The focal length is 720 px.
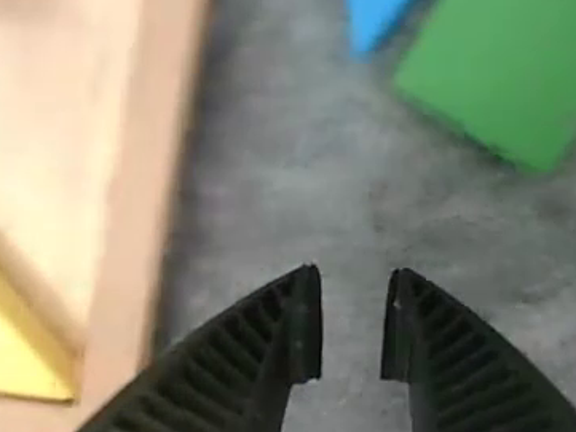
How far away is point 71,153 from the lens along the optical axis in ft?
0.449

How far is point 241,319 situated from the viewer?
11.2 cm

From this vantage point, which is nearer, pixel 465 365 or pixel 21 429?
pixel 465 365

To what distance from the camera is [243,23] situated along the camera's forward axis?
133 mm

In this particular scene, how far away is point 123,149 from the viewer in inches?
5.12

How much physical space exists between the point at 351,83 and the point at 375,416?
70 millimetres

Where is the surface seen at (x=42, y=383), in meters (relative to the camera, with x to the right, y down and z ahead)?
(-0.044, 0.030, 0.138)

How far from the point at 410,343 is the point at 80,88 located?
7.4 centimetres

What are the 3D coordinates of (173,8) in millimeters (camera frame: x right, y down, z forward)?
(-19, -35, 124)

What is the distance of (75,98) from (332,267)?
57 millimetres

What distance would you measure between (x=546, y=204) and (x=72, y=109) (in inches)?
3.63

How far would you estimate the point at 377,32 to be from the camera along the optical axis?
125 mm

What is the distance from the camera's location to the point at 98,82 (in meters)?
0.133

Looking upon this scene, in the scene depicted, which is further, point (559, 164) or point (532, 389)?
point (559, 164)

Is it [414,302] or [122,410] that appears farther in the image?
[414,302]

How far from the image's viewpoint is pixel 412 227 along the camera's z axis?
143mm

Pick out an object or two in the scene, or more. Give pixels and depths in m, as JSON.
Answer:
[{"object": "green square", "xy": [522, 39], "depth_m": 0.124}]

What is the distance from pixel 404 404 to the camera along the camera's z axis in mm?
152
